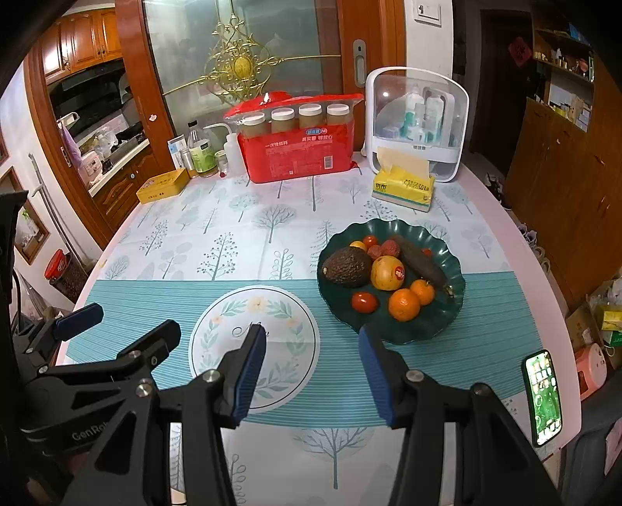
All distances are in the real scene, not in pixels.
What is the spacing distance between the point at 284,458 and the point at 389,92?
2.364ft

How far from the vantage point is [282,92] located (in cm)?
44.2

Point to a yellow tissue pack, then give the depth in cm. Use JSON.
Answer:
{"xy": [404, 186], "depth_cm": 45.5}

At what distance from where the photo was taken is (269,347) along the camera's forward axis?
1.037 ft

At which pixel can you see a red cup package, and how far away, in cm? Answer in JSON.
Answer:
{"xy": [297, 149], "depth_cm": 52.5}

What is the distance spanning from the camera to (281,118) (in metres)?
0.46

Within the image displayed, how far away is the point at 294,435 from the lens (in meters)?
0.24

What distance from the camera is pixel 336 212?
1.610ft

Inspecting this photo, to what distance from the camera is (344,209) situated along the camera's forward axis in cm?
49.7

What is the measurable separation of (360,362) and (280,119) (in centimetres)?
51.0

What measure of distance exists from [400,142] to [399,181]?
109 millimetres

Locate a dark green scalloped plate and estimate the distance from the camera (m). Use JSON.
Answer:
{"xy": [435, 331], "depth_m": 0.280}

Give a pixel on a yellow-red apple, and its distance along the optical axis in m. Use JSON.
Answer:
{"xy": [387, 272], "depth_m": 0.314}

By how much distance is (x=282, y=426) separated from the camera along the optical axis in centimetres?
24.6

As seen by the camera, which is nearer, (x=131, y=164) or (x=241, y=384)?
(x=241, y=384)

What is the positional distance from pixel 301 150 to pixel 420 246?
356mm

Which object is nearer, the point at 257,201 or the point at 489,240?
the point at 489,240

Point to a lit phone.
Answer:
[542,397]

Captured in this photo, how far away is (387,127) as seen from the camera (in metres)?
0.49

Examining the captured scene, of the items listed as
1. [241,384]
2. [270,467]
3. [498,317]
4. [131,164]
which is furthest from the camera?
[131,164]

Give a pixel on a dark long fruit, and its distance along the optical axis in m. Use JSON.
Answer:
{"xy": [421, 261], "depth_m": 0.322}

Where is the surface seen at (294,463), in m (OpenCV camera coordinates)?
(-0.021, 0.233, 0.212)

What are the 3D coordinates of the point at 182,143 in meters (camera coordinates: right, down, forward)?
(-0.445, -0.426, 0.650)
